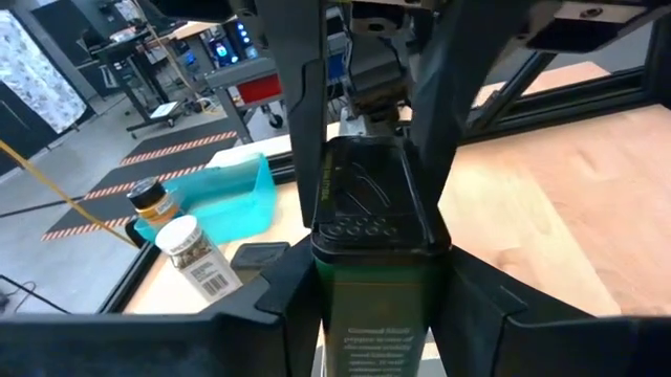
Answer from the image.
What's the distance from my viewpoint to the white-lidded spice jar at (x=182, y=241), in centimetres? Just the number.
33.7
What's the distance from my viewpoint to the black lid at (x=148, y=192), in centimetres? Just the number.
44.3
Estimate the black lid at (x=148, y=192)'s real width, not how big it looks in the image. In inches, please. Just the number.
1.7
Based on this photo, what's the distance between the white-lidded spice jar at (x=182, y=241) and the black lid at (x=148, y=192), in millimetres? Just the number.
150
